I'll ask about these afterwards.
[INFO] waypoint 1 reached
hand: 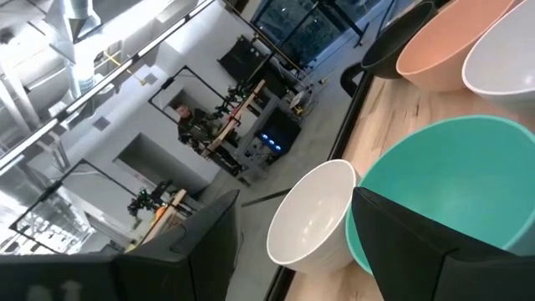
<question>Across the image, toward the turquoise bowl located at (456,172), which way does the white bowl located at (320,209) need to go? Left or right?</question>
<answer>right</answer>
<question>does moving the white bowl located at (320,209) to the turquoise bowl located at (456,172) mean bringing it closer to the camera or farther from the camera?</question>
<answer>closer</answer>
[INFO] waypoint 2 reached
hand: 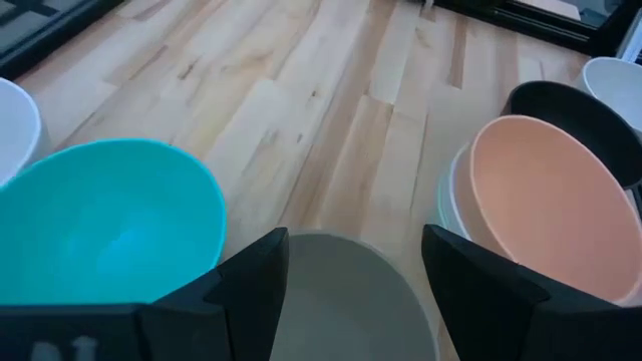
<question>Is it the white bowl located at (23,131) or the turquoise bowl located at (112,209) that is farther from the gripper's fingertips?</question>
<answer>the white bowl</answer>
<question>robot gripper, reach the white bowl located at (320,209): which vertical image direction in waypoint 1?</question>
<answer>down</answer>
